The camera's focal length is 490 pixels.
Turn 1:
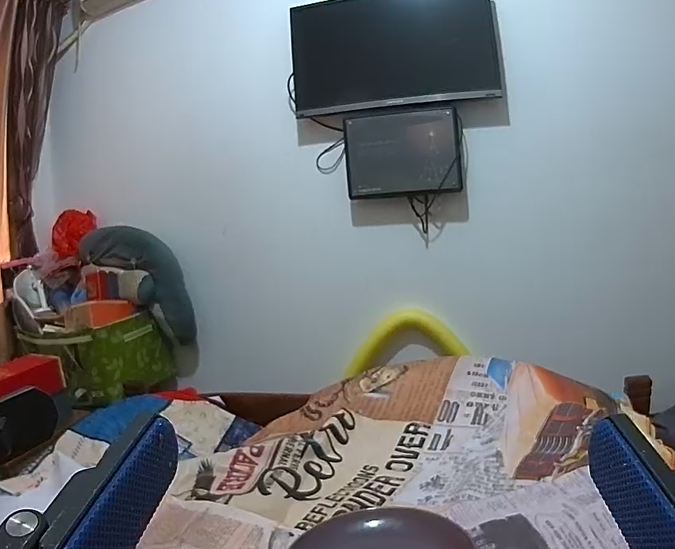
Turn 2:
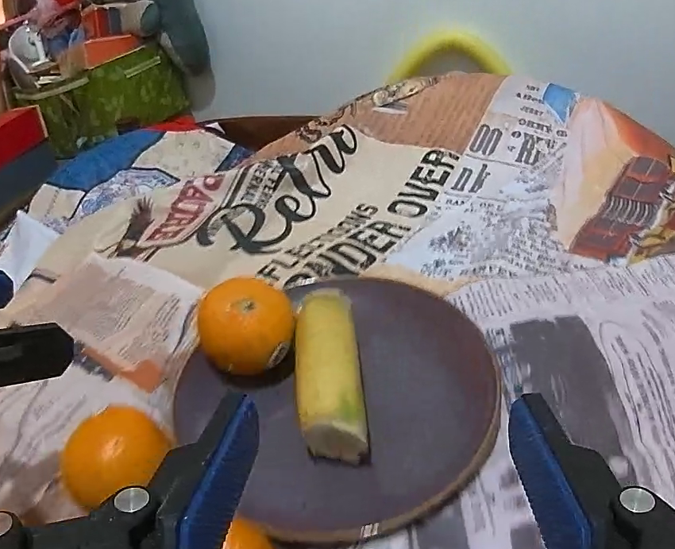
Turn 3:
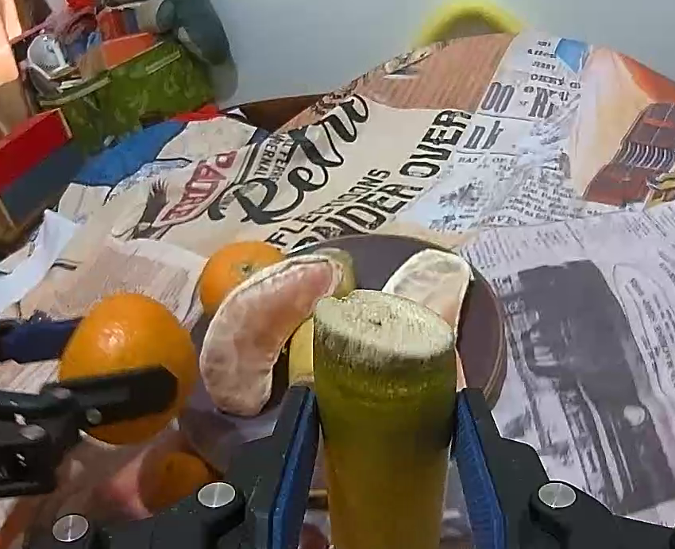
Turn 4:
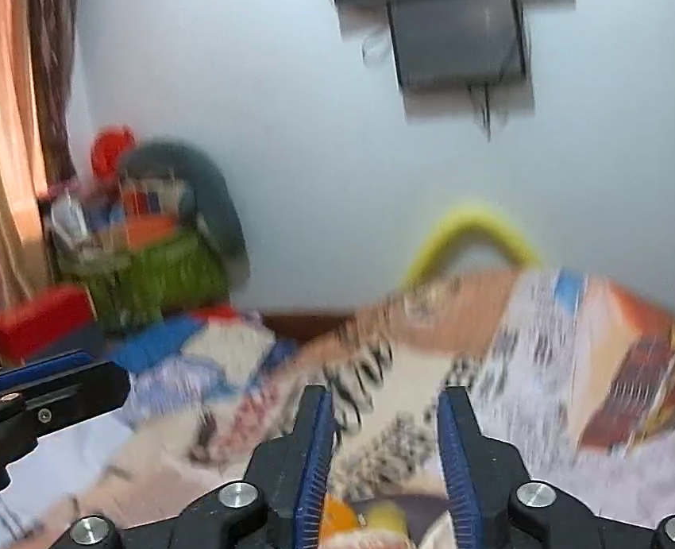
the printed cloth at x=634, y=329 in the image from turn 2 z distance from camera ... 29 cm
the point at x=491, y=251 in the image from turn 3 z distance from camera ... 32 cm
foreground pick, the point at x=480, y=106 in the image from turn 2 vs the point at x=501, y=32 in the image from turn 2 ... the point at x=480, y=106 in the image from turn 2
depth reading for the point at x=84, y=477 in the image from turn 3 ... 25 cm
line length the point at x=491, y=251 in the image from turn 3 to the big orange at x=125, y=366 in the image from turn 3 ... 24 cm
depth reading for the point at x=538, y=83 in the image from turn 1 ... 152 cm
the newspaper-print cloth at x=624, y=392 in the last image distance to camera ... 50 cm
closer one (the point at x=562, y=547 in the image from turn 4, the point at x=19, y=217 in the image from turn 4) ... the point at x=562, y=547 in the image from turn 4
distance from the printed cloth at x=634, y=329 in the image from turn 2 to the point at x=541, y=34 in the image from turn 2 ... 126 cm
